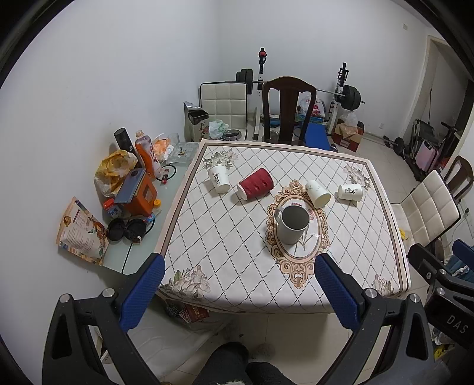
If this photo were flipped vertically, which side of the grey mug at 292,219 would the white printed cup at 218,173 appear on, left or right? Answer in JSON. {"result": "left"}
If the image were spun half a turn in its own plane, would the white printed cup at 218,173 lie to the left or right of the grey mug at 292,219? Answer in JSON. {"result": "right"}
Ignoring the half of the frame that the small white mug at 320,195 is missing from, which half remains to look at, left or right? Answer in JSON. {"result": "right"}
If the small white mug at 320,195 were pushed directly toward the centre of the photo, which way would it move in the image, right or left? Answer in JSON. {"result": "left"}
